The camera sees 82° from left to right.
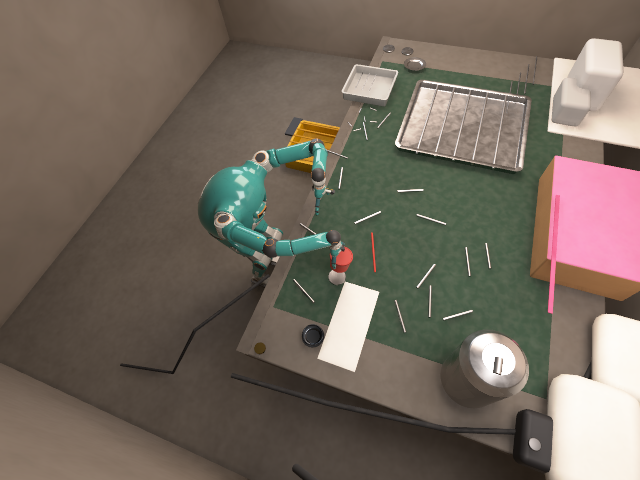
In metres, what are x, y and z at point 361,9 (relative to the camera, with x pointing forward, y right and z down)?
(3.783, 0.429, -2.384)

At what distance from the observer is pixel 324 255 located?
216.5 centimetres

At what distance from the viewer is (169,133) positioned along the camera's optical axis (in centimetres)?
387.1

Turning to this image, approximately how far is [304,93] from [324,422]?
325.8cm

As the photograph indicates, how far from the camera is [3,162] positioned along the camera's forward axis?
2.59 m

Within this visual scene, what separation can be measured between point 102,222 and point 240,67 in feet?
7.85

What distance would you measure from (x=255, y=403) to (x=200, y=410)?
374 mm

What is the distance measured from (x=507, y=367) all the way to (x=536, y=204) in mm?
1268

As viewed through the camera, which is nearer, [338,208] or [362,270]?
[362,270]

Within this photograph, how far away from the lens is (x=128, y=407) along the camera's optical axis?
2.50 metres

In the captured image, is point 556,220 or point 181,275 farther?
point 181,275

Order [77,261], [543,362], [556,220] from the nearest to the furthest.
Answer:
[543,362], [556,220], [77,261]

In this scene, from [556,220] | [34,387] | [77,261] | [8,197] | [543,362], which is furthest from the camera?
[77,261]

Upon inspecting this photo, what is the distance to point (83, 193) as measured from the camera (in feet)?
10.71

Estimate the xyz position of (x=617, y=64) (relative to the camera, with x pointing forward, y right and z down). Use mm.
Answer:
(2341, 1904, -1123)

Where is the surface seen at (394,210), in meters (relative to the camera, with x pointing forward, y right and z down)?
(2.288, 0.466, -0.184)

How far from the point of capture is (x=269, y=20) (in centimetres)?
425.2

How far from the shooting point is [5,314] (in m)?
2.89

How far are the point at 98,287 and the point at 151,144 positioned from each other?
5.263 ft

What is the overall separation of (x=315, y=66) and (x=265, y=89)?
66.4cm

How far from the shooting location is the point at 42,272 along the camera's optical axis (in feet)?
10.14

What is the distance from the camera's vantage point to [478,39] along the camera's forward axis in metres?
3.63

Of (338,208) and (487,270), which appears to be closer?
(487,270)
